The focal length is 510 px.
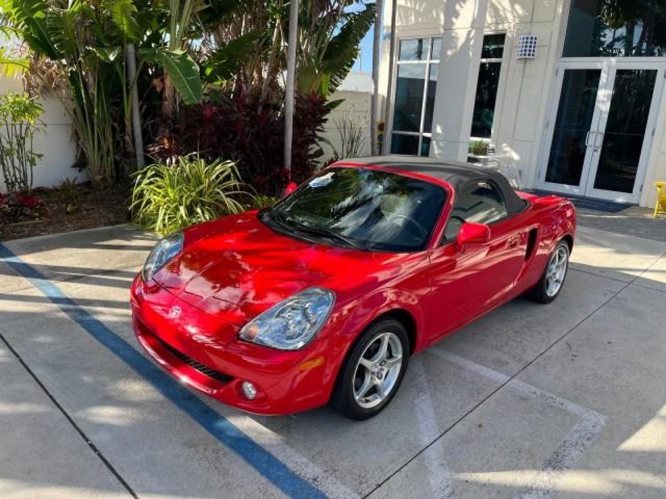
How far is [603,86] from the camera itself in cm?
990

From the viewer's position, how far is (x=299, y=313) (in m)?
2.74

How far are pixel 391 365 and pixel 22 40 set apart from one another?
7394mm

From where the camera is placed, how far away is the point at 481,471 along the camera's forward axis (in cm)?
273

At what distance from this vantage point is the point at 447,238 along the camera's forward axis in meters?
3.49

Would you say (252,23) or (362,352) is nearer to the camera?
(362,352)

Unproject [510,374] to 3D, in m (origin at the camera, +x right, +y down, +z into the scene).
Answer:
(1.29, 0.91, 3.72)

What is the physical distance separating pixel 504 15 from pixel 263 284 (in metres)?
10.2

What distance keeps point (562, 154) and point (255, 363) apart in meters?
9.92

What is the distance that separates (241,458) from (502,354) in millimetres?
2253

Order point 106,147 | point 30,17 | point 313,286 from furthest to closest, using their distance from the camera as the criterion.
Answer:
point 106,147 → point 30,17 → point 313,286

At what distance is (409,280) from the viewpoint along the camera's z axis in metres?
3.13

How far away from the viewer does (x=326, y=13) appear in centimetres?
897

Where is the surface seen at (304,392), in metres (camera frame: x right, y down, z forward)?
(-0.15, 0.75, 2.68)

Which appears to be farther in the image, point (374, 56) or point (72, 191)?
point (374, 56)

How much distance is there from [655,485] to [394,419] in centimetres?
141

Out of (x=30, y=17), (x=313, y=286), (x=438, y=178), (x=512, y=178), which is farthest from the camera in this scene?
(x=512, y=178)

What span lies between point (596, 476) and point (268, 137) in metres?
6.29

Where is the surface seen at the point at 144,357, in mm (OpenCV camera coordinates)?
(-1333, 764, 3611)

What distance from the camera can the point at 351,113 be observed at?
41.8 feet

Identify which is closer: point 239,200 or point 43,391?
point 43,391

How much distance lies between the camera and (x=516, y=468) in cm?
276

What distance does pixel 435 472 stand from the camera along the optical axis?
8.86 feet
